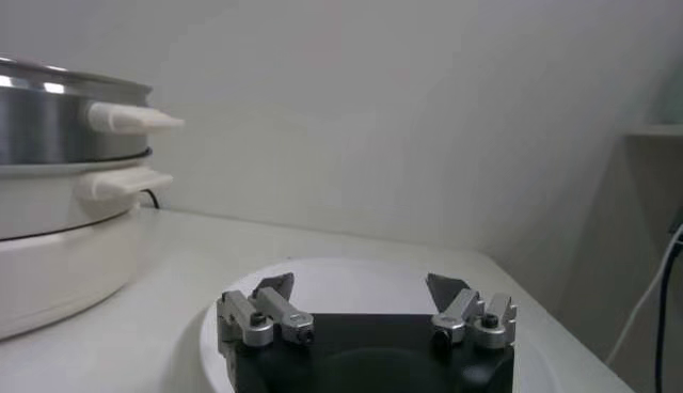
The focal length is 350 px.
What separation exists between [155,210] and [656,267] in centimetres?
101.0

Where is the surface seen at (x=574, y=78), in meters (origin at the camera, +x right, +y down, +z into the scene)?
(0.416, -0.217, 0.629)

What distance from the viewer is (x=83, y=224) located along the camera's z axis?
31.0 cm

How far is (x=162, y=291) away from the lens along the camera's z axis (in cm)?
39.4

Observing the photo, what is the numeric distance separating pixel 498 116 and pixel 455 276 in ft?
1.003

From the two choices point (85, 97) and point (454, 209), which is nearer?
point (85, 97)

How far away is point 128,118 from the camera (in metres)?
0.298

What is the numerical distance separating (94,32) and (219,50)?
8.86 inches

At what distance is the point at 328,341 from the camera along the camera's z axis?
144 millimetres

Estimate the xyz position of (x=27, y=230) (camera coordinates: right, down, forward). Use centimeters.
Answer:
(-25.0, 2.5, 27.2)

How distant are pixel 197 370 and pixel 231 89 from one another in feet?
1.623

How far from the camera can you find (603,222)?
0.694 metres

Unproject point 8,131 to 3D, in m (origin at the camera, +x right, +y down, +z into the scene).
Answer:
(-0.240, -0.047, 0.247)

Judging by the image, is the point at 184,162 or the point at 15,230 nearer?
the point at 15,230

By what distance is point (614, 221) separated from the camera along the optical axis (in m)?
0.693

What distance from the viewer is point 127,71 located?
2.072 feet

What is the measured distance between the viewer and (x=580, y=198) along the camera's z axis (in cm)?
68.2

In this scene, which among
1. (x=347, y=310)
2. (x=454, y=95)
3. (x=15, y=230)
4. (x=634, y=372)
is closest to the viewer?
(x=15, y=230)

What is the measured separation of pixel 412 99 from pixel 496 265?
0.345 m

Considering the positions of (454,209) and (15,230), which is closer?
(15,230)

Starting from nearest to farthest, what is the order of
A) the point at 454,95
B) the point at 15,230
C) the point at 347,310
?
1. the point at 15,230
2. the point at 347,310
3. the point at 454,95

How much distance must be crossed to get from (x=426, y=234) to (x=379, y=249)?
11.8 centimetres

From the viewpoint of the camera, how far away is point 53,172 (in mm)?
275
